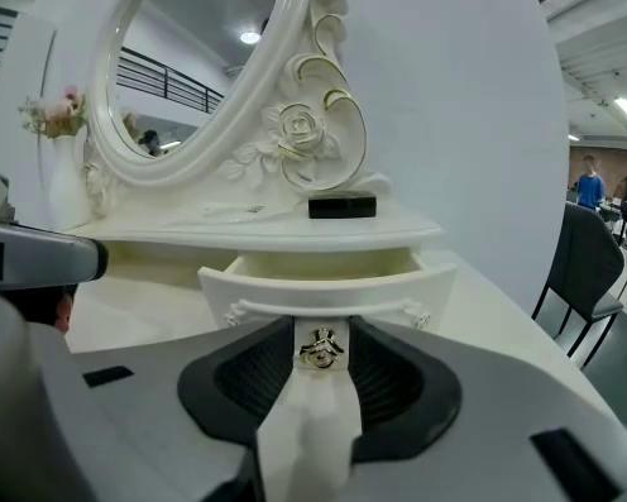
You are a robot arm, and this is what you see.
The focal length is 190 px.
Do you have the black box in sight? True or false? True.
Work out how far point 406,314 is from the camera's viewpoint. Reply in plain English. I'd say 11 cm.
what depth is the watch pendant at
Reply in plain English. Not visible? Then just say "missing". missing
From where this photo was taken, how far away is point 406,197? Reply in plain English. I'd estimate 25 cm.
